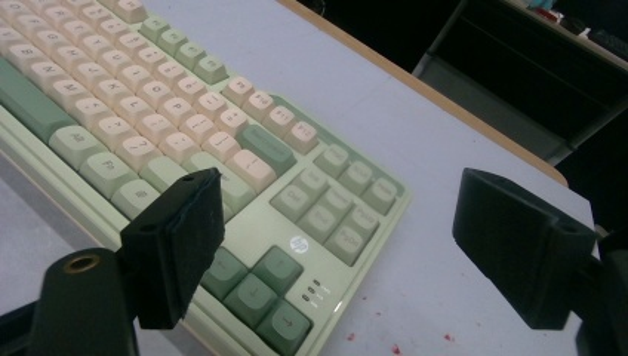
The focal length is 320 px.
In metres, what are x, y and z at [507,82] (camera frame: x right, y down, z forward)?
(0.862, -0.425, 1.422)

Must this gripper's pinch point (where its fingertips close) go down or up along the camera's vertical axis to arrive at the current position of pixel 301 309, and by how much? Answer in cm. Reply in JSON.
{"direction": "down", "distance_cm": 5.5}

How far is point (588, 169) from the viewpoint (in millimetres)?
1376

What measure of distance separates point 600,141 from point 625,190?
238 millimetres

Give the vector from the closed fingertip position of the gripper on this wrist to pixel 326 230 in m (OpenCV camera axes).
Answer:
(-0.002, 0.022, 0.064)

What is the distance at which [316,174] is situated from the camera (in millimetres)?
196

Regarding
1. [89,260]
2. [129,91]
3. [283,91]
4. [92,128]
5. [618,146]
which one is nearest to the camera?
[89,260]

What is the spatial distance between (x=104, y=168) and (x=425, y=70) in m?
1.67

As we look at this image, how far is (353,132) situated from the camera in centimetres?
30.6

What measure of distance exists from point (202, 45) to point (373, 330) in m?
0.29

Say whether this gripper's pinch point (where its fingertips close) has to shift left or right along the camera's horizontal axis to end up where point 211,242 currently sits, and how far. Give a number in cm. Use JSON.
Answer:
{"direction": "left", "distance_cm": 3.7}

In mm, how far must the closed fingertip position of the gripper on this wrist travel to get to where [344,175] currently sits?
95

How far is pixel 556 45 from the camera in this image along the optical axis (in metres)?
1.26

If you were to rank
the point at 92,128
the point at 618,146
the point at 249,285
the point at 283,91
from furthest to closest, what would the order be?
1. the point at 618,146
2. the point at 283,91
3. the point at 92,128
4. the point at 249,285

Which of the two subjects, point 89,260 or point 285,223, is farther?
point 285,223

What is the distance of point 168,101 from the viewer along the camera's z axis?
198mm

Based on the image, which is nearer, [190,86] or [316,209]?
[316,209]

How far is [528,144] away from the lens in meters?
1.48

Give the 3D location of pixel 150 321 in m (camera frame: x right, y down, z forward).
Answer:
(-0.035, 0.030, 0.068)

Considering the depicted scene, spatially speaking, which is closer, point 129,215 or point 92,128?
point 129,215

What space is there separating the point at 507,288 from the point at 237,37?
13.72 inches

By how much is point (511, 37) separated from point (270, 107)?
1506mm

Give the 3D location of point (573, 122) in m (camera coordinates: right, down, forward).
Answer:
(1.093, -0.233, 1.340)

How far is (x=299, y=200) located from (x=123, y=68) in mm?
145

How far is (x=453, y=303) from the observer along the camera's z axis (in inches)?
8.50

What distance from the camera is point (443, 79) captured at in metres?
1.57

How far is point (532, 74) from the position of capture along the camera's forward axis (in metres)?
1.35
